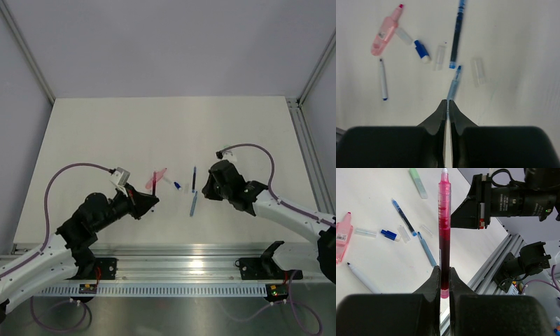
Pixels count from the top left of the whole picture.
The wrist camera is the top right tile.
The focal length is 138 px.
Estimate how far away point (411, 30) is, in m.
0.248
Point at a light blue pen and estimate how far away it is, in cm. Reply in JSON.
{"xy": [454, 85], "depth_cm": 22.3}
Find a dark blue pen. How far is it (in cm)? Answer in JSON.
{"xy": [456, 38], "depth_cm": 21.3}
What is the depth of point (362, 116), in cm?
33.8
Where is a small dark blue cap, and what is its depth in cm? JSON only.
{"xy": [421, 50], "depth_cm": 23.5}
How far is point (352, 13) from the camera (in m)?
0.301
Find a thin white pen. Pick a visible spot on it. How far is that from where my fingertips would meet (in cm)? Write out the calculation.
Where the fingertips would meet: pixel (447, 103), depth ≈ 14.9 cm
Thin white pen: pixel (383, 84), depth ≈ 28.8 cm
Ahead = object depth - fingertip depth = 28.8 - 14.9 = 13.9 cm
Right of the fingertips ≈ -13.7 cm
Down from the fingertips ≈ -2.2 cm
Total distance = sqrt(ahead^2 + right^2 + down^2) = sqrt(13.9^2 + (-13.7)^2 + (-2.2)^2) = 19.6 cm
